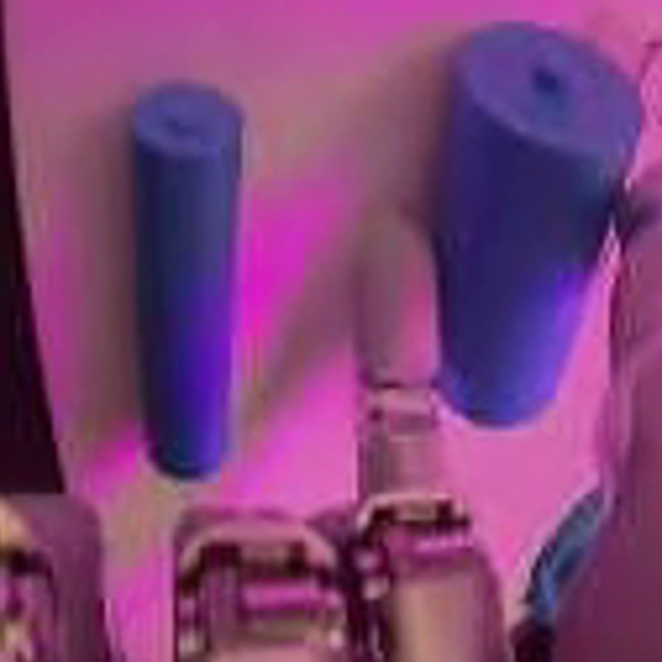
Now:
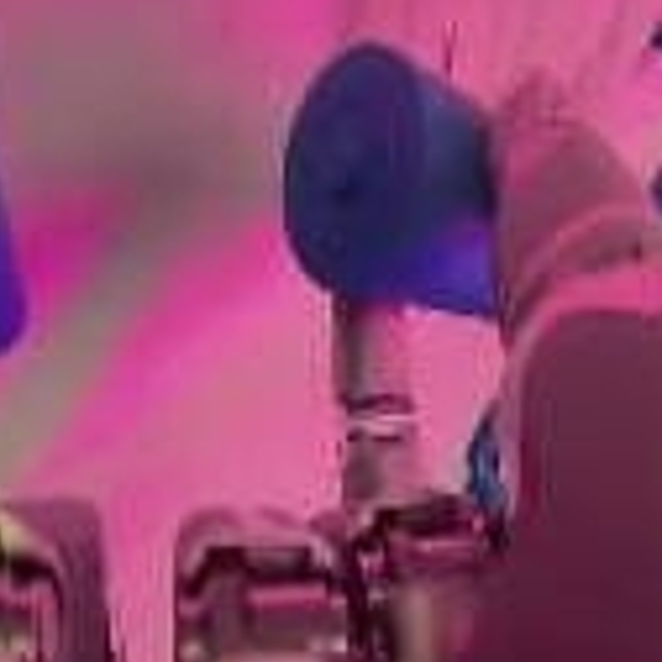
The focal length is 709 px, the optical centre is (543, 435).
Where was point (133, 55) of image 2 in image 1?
[355, 191]
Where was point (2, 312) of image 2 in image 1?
[212, 441]
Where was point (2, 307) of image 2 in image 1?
[213, 436]
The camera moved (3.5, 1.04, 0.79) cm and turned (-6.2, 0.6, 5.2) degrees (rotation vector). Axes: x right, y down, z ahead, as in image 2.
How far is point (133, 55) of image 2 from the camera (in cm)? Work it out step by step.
In image 1: (355, 191)
Lens distortion: too large to triangulate
Estimated depth ≈ 10.7 cm
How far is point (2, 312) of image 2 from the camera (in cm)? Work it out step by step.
In image 1: (212, 441)
Lens distortion: too large to triangulate
Estimated depth ≈ 9.4 cm
